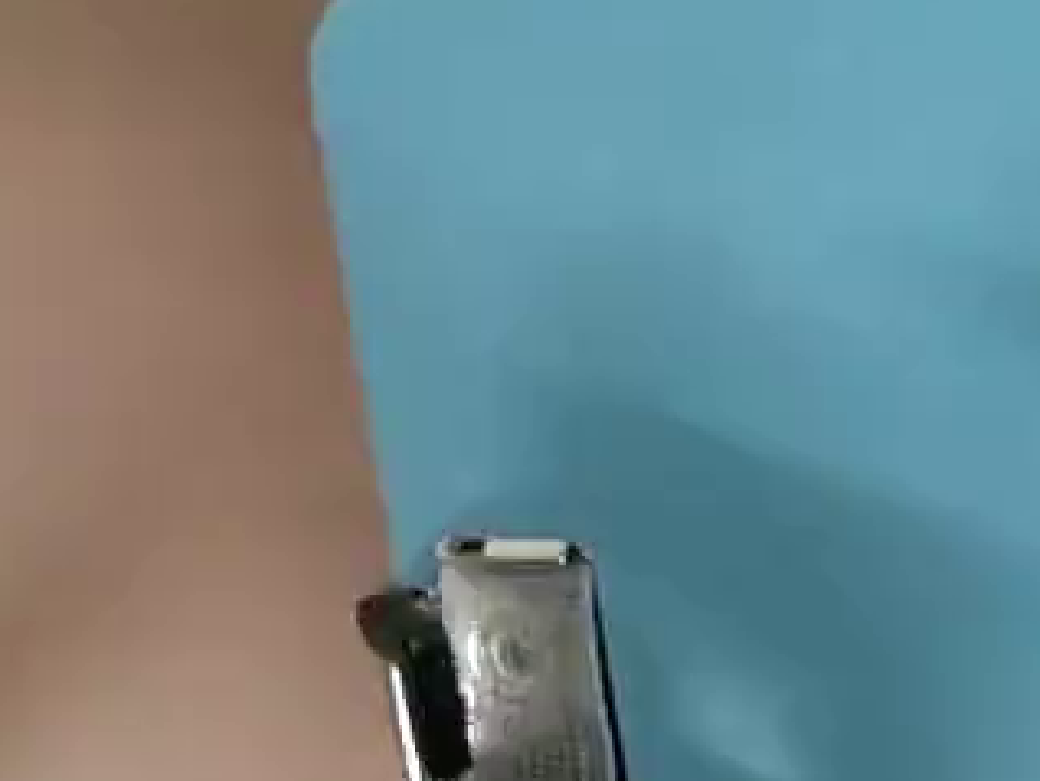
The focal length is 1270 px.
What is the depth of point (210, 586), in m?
0.284
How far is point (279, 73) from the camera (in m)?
0.250
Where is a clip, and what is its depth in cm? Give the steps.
Pixel: (531, 681)
Edge pixels: (462, 698), (605, 681)
Span in pixels = √((605 − 462)² + (698 − 681)²) = 144 px
Physical span ≈ 1.5 cm
Depth = focal length × physical span / span in pixels = 1270 × 1.5 / 144 = 13.2 cm
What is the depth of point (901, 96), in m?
0.119
